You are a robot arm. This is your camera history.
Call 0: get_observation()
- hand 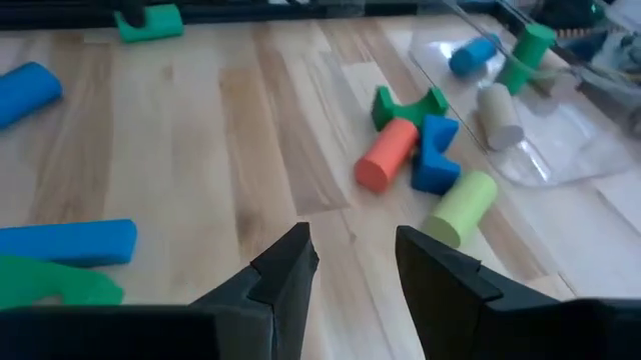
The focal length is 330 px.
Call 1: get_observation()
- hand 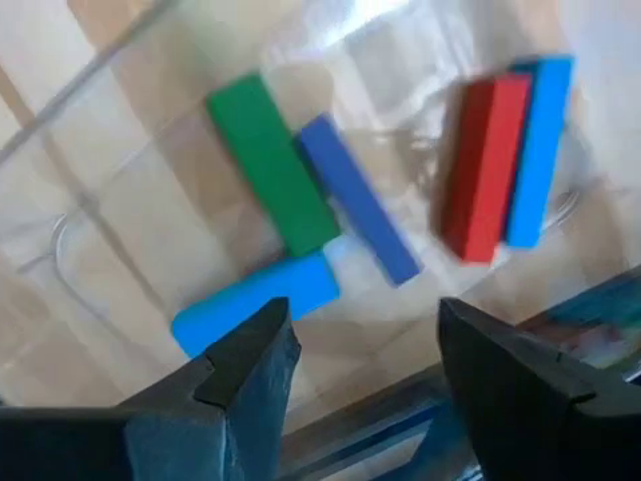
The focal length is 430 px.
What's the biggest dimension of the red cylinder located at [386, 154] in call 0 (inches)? From one end to the other, the red cylinder located at [386, 154] in call 0 is roughly 2.6 inches.
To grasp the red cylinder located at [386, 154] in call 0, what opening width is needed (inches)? From the image, the width of the red cylinder located at [386, 154] in call 0 is estimated at 1.1 inches.
